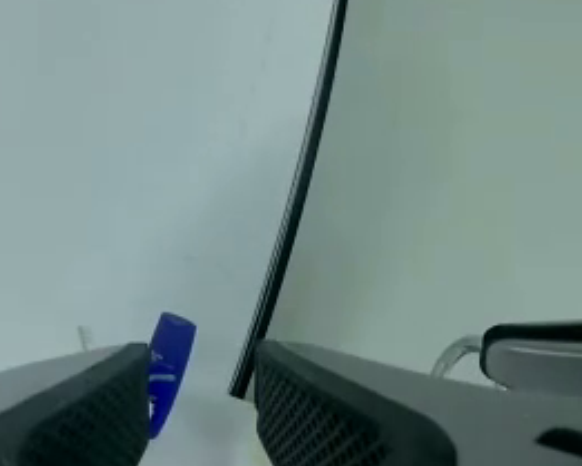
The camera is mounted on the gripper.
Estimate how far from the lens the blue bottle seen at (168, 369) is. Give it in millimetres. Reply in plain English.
About 401 millimetres.
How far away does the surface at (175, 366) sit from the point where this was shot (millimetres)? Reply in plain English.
About 402 millimetres.
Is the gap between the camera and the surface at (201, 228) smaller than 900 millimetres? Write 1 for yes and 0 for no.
1
